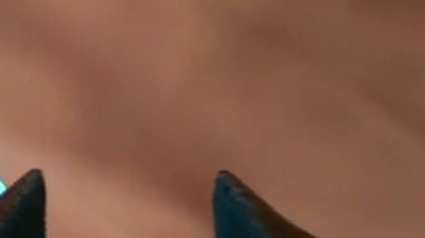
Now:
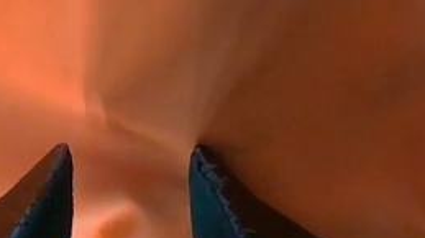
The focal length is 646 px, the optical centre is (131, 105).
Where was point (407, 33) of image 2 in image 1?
out of view
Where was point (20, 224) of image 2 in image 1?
on the gripper
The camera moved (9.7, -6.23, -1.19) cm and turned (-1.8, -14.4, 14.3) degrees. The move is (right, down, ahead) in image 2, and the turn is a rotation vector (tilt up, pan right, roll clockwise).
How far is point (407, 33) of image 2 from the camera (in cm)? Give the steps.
Match in image 1: out of view, so can't triangulate
Depth ≈ 12.0 cm
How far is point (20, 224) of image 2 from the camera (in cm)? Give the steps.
Match in image 1: it moves with the camera, so can't triangulate
Depth ≈ 10.8 cm
